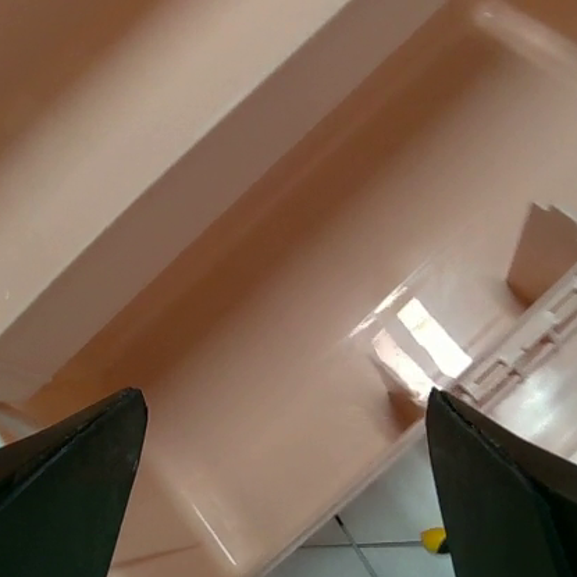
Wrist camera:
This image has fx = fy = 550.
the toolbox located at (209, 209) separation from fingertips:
128 millimetres.
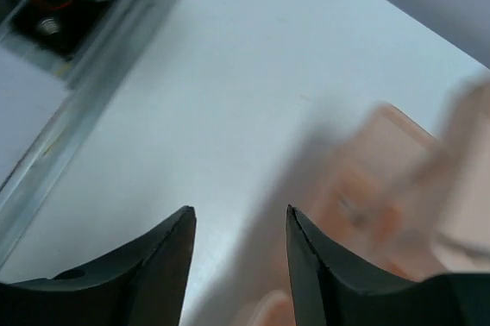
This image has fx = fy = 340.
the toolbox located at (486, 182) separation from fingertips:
215 millimetres.
